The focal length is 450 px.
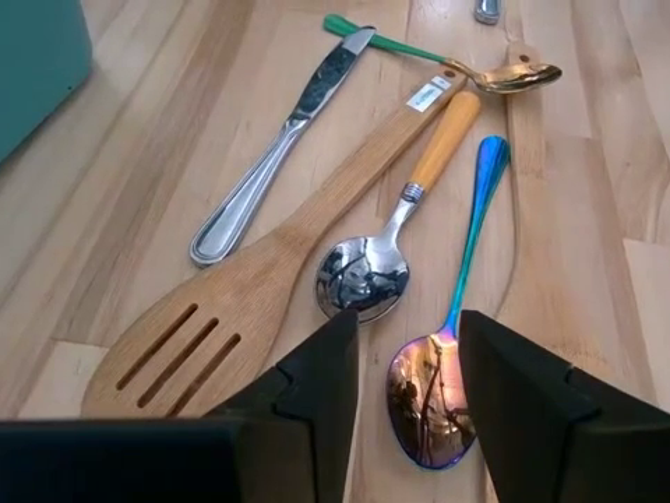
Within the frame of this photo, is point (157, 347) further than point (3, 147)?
No

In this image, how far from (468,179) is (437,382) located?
0.130 m

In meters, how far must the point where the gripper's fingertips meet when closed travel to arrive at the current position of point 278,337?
0.107

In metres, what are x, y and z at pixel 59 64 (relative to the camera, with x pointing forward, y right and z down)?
(0.253, -0.147, -0.100)

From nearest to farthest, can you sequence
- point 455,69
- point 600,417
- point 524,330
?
1. point 600,417
2. point 524,330
3. point 455,69

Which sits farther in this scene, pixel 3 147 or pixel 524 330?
pixel 3 147

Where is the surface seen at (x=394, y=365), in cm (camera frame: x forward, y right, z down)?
(19.5, 2.6, 5.0)

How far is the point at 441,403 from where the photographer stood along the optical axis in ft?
0.568

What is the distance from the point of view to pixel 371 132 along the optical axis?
0.879 ft

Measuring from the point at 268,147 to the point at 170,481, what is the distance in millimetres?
242

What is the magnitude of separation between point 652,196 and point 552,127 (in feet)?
0.246

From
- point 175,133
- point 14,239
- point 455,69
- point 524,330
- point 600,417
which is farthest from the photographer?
point 455,69

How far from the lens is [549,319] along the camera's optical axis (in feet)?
0.684

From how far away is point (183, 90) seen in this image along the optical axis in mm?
285

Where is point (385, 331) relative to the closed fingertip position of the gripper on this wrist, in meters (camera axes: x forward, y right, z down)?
(0.101, 0.005, 0.017)

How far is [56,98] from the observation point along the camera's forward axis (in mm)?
260

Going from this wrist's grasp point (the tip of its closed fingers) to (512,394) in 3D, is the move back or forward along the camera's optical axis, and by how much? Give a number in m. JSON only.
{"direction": "back", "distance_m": 0.035}

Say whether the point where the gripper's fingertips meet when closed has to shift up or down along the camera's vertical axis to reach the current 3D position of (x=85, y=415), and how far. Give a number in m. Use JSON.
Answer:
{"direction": "down", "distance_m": 0.043}

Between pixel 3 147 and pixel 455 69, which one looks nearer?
pixel 3 147

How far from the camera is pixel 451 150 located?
0.868ft

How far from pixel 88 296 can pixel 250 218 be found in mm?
81

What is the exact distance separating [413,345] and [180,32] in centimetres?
26.3

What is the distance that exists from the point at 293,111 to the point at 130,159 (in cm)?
9.6

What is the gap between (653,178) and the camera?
0.885 feet

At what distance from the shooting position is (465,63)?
0.317 metres

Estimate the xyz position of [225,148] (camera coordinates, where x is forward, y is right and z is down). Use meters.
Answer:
(0.262, -0.061, -0.058)

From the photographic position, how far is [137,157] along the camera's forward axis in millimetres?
256
